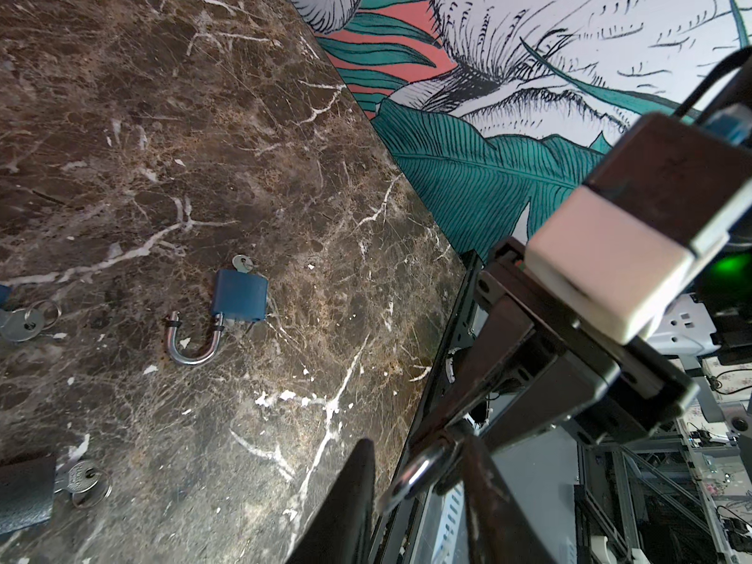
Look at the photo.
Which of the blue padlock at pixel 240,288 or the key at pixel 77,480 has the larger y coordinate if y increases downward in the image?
the key
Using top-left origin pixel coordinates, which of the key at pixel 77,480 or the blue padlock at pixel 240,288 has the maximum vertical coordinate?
the key
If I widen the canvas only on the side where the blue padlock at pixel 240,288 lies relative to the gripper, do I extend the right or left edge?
left
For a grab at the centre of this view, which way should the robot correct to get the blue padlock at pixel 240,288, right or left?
left
